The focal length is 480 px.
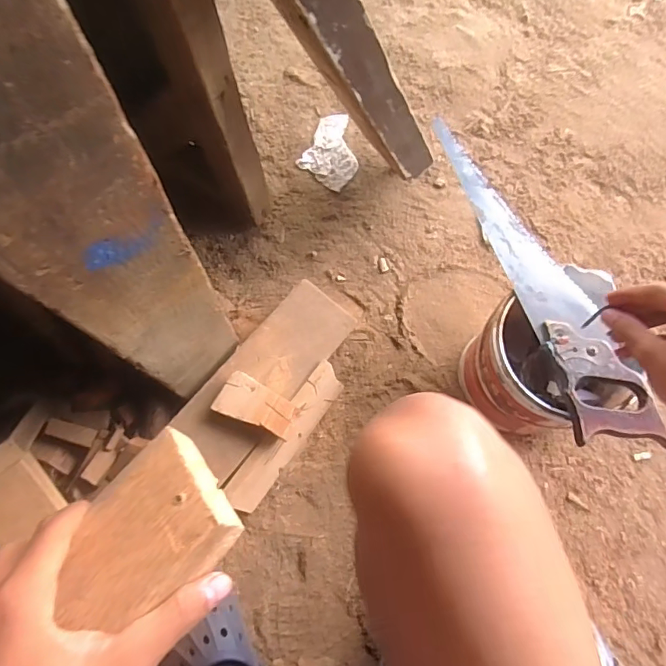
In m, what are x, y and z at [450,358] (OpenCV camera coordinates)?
(0.186, 0.040, 0.766)

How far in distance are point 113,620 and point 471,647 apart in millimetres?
188

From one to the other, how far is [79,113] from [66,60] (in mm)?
28

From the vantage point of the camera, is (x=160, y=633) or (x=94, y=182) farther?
(x=94, y=182)

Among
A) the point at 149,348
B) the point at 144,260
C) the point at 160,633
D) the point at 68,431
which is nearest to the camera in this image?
the point at 160,633

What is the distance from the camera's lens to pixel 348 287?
31.52 inches

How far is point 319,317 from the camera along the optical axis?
2.276 feet

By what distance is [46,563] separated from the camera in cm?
23.2

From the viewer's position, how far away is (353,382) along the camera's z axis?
74.5cm

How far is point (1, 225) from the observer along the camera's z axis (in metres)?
0.251

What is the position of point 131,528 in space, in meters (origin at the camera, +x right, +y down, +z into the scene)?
(-0.105, 0.102, 0.253)

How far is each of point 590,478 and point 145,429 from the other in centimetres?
65.1

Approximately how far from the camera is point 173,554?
0.238m

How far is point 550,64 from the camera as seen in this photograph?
0.959 meters

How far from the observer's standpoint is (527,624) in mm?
265

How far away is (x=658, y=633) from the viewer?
65.6cm

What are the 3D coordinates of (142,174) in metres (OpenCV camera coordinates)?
(-0.123, -0.102, 0.312)

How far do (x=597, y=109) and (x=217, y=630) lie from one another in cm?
105.8

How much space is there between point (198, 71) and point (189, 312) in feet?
0.795

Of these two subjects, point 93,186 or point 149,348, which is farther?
point 149,348

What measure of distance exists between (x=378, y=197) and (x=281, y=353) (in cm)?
35.7

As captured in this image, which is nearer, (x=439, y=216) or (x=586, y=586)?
(x=586, y=586)

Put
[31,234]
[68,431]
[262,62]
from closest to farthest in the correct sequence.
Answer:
[31,234], [68,431], [262,62]
